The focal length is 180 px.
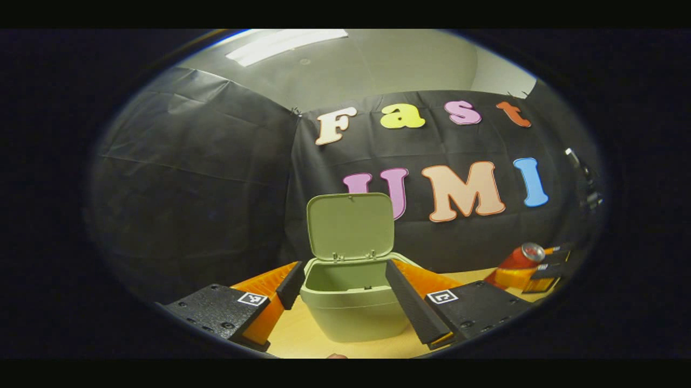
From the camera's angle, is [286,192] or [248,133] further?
[286,192]

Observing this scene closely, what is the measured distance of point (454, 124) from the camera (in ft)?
2.102

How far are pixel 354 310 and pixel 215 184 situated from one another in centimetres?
65.6

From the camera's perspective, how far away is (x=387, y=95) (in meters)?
0.842

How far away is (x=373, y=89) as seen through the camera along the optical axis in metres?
0.944

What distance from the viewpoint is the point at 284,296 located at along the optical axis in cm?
9.0

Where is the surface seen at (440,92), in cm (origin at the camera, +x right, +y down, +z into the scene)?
(53.2, -66.4, 67.3)

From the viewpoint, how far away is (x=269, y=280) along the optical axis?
0.331 ft

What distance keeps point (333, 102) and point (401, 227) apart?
42.46 inches

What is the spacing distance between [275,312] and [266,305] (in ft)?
0.044

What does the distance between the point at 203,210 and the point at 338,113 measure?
949mm

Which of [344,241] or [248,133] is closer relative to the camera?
[344,241]

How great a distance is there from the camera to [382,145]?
2.541ft

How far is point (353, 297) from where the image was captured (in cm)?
18.7

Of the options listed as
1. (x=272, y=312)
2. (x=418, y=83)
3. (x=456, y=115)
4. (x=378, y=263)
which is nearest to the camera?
(x=272, y=312)

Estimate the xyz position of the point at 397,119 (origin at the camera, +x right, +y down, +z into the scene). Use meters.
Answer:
(0.275, -0.459, 0.787)

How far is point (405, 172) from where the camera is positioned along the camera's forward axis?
69.2 centimetres
